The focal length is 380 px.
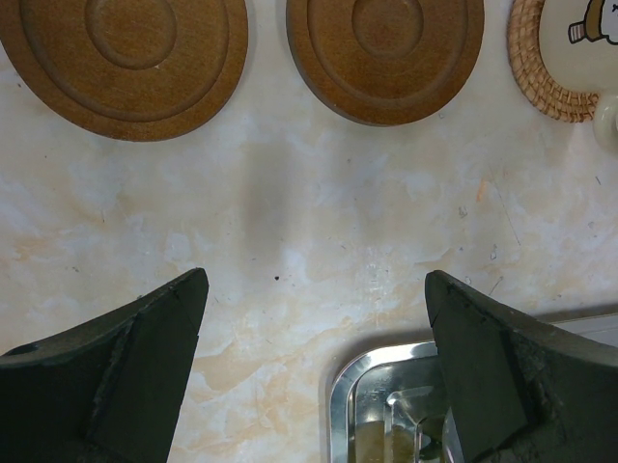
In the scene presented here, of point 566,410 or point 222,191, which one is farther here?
point 222,191

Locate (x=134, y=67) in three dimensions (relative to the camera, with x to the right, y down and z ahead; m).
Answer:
(-0.087, -0.080, 0.182)

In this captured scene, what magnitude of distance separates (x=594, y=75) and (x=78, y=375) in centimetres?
27.2

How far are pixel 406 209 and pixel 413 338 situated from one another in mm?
86

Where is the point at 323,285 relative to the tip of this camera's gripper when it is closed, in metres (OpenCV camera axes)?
(0.005, 0.014, 0.080)

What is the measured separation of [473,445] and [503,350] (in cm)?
3.6

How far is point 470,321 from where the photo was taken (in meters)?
0.105

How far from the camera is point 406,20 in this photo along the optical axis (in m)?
0.203

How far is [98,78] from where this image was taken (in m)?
0.177

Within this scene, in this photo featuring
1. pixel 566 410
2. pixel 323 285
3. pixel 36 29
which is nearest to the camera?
pixel 566 410

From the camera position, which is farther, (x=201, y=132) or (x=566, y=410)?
(x=201, y=132)

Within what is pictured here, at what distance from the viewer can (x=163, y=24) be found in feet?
0.593

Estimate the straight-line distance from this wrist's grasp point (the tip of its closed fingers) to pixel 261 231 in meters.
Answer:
0.075

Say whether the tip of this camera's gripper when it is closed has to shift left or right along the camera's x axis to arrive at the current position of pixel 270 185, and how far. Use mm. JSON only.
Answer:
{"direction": "left", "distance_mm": 25}

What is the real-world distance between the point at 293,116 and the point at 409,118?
65 millimetres

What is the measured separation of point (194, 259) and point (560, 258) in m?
0.245

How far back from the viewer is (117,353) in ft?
0.276

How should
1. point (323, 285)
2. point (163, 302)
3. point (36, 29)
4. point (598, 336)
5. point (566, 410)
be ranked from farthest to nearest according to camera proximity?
point (598, 336), point (323, 285), point (36, 29), point (163, 302), point (566, 410)

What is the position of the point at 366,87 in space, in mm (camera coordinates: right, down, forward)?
(28, -78, 203)

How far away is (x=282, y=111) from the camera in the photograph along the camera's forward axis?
20.5 cm

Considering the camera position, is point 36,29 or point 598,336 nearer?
point 36,29

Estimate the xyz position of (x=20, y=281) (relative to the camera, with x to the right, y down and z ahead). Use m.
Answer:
(-0.152, 0.025, 0.194)

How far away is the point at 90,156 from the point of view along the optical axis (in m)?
0.190

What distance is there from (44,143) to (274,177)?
0.115m

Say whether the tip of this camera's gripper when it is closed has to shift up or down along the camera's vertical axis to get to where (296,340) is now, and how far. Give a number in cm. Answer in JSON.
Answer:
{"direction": "down", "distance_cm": 4.7}

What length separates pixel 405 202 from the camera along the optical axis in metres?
0.230

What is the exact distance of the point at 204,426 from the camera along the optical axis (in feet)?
0.756
